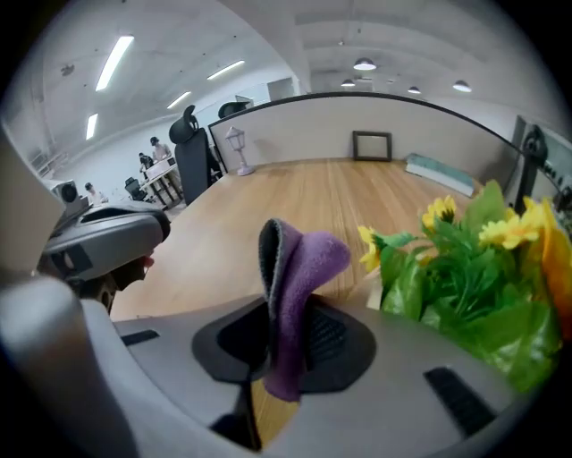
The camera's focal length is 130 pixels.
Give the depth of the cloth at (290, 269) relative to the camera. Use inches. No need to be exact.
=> 3 inches.
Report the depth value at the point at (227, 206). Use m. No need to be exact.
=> 0.36 meters.
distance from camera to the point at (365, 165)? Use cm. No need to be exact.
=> 41 centimeters.
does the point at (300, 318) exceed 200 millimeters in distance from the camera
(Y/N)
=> N.
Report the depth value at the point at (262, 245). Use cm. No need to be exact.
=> 10 centimeters.
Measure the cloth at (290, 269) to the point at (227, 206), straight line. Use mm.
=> 327 millimeters.
